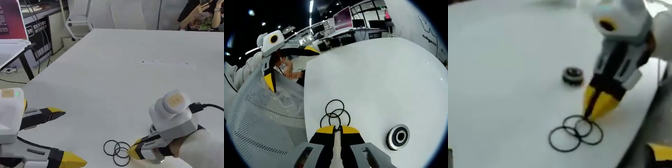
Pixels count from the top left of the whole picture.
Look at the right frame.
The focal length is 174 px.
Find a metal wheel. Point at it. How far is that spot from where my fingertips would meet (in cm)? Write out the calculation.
Where the fingertips would meet: pixel (549, 150), depth ≈ 11.6 cm
Metal wheel: pixel (572, 77), depth ≈ 32.0 cm
Forward = object depth - fingertip depth = 32.0 - 11.6 = 20.4 cm
Right of the fingertips ≈ 4.8 cm
Down from the fingertips ≈ -4.2 cm
Straight-line distance = sqrt(forward^2 + right^2 + down^2) = sqrt(20.4^2 + 4.8^2 + (-4.2)^2) = 21.4 cm
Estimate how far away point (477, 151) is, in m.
0.198
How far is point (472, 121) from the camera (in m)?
0.240
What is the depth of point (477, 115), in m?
0.252
